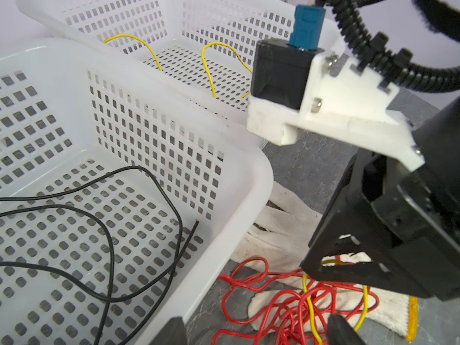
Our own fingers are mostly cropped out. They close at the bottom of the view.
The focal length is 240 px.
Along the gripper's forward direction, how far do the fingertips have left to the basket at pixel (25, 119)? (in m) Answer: The basket at pixel (25, 119): 0.177 m.
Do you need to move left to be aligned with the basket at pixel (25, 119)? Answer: Yes.
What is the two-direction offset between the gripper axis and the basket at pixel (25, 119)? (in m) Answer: You'd move 0.215 m to the left and 0.044 m up.
